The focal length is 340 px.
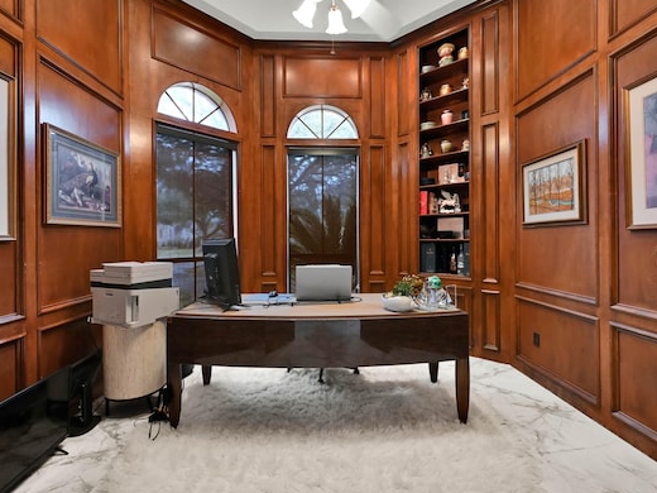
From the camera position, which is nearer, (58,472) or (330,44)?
(58,472)

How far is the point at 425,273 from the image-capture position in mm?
3971

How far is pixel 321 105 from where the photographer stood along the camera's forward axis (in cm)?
424

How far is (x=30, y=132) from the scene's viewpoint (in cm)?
206

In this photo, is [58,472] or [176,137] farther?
[176,137]

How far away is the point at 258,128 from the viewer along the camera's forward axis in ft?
13.5

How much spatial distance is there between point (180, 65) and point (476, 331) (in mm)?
4168

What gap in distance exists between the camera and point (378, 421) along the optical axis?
7.50 feet

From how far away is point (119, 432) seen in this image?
7.20 feet

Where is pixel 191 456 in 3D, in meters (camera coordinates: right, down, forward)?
(-0.77, 1.18, 1.93)

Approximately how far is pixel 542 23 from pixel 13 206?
4.10 meters

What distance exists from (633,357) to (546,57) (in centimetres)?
238

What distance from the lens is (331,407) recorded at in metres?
2.47

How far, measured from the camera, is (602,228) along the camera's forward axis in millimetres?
2233

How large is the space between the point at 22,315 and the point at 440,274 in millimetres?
3580

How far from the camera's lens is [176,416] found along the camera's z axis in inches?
87.9

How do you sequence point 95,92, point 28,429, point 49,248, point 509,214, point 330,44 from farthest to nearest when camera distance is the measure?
point 330,44
point 509,214
point 95,92
point 49,248
point 28,429

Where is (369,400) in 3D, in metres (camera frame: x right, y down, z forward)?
(0.31, 1.16, 2.58)

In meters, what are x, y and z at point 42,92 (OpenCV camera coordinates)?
(-1.82, -0.98, 2.16)

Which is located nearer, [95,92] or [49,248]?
[49,248]

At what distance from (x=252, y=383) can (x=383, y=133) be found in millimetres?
3204

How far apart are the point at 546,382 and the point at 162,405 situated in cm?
303

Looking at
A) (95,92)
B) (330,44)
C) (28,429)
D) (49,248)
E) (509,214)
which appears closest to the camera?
(28,429)
